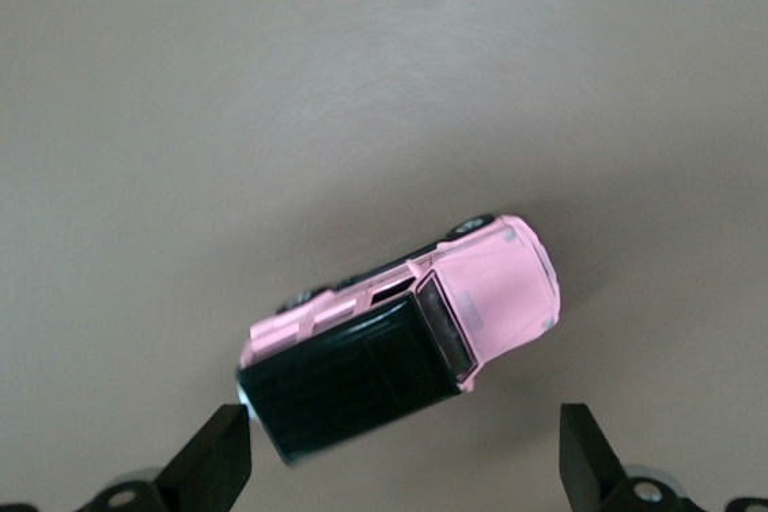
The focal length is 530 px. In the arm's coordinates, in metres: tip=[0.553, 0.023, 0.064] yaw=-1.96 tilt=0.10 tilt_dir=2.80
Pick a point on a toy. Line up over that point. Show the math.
Toy: at (360, 352)
Going straight down, the gripper lands at: (409, 384)
Gap right in the picture ~ -0.016 m
Gap up in the picture ~ 0.013 m
Picture right, in the arm's axes = (cos(yaw), sin(yaw)) = (cos(-1.96), sin(-1.96)) = (-0.379, -0.925)
Picture up, in the arm's axes = (-sin(yaw), cos(yaw)) = (0.925, -0.379)
Move = gap right * picture right + gap up * picture up = -0.016 * (-0.379, -0.925) + 0.013 * (0.925, -0.379) = (0.018, 0.010) m
Target = tip + move = (0.553, 0.023) + (0.018, 0.010) = (0.571, 0.033) m
Length of the move = sqrt(0.018**2 + 0.010**2) = 0.021 m
Already lined up (within 0.02 m)? 0.021 >= 0.02, so no
